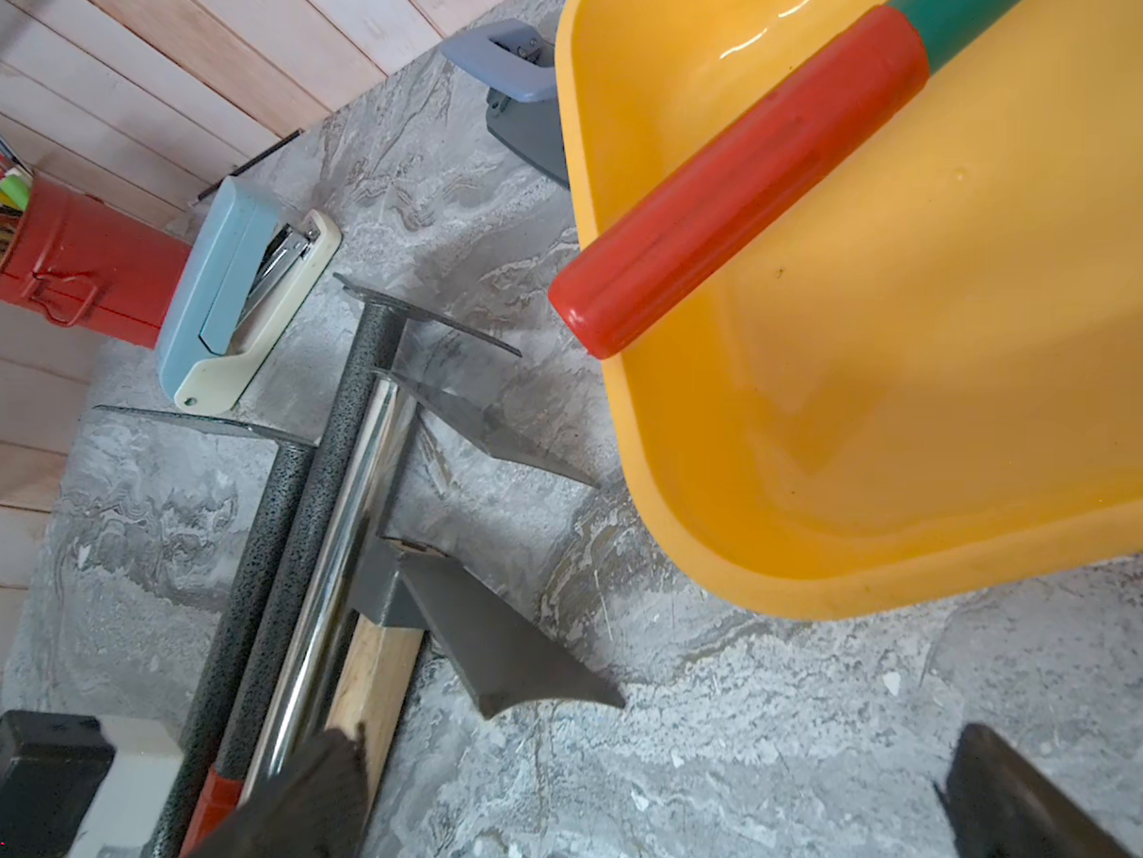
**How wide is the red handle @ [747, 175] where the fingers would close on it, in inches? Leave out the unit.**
1.0

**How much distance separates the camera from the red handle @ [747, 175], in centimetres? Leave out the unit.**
15.9

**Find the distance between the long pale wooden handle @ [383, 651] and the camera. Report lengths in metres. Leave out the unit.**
0.266

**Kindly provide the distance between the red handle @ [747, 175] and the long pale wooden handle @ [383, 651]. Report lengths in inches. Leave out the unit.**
9.1

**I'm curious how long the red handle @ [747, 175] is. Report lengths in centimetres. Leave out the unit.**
11.0

